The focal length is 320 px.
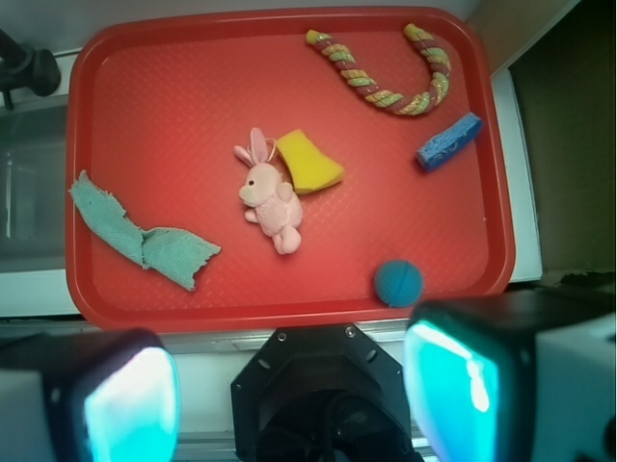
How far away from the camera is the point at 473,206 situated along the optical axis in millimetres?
297

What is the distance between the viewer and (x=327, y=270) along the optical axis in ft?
0.94

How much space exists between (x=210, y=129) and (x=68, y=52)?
18.1 centimetres

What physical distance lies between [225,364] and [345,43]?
0.33 m

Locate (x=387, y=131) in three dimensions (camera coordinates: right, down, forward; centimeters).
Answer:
(9.0, -10.0, 30.3)

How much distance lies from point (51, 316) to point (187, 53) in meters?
0.28

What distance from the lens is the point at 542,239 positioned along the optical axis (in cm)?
29.4

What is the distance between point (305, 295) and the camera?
0.938ft

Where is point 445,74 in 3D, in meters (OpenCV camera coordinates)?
(0.149, -0.157, 0.298)

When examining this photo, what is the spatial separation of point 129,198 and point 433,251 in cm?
28.4

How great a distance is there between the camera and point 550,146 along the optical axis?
0.28 meters

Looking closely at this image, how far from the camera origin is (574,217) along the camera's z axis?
25.5cm

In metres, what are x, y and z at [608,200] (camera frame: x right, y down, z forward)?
(0.244, -0.027, 0.220)

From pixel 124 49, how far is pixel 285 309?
0.979 feet

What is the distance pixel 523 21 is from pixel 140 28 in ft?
1.14

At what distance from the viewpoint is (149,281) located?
0.28 meters

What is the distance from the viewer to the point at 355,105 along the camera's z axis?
30.4 centimetres

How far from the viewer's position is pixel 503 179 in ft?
0.92
